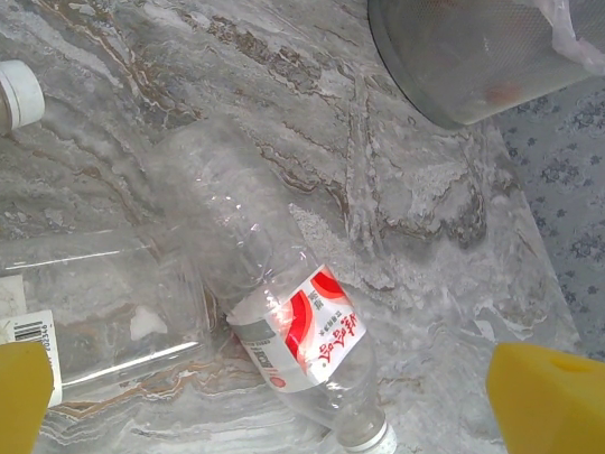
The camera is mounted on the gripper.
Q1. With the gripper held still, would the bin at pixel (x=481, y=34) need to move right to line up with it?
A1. No

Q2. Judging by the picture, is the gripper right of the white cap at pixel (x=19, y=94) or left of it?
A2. right

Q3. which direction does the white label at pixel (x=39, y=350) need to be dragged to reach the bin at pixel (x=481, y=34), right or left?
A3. right

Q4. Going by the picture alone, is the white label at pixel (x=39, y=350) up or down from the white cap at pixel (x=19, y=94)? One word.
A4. down

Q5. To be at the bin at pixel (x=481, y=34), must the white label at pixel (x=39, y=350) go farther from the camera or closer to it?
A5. farther

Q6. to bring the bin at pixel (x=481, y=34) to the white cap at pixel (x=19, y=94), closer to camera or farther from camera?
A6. closer

